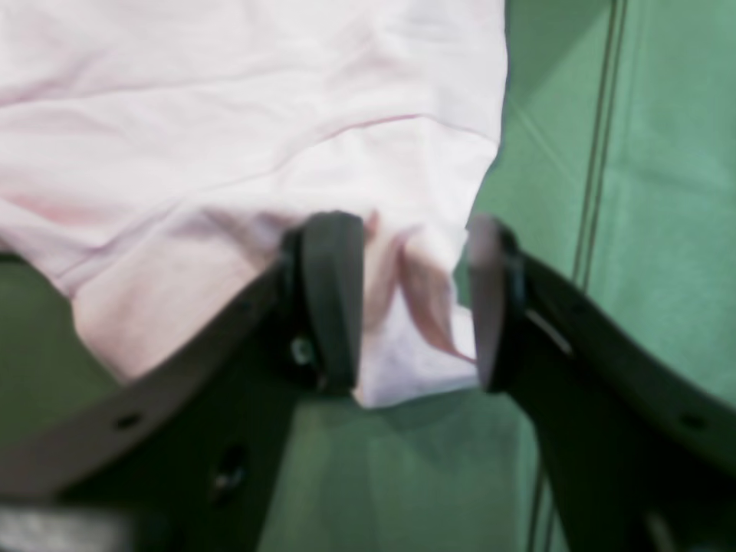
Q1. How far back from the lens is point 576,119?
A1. The depth is 22.2 cm.

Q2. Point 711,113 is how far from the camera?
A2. About 21.4 cm.

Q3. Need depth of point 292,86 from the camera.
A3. Roughly 24.1 cm.

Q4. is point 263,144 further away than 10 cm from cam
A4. Yep.

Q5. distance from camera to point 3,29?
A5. Roughly 26.5 cm.

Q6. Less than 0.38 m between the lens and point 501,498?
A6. Yep.

